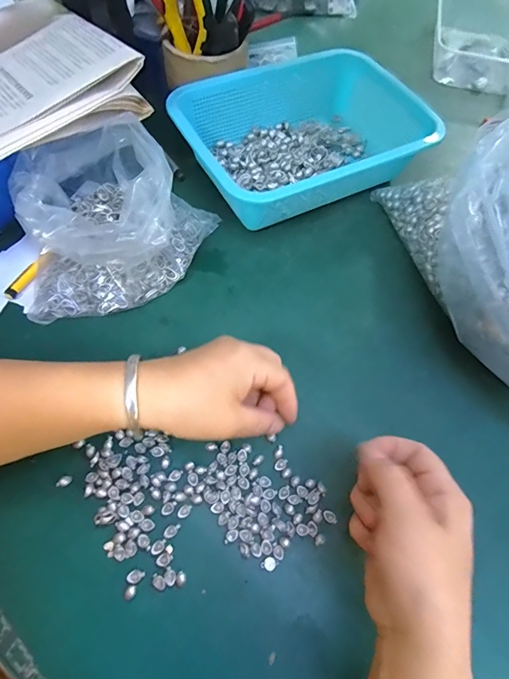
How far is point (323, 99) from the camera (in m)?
0.413
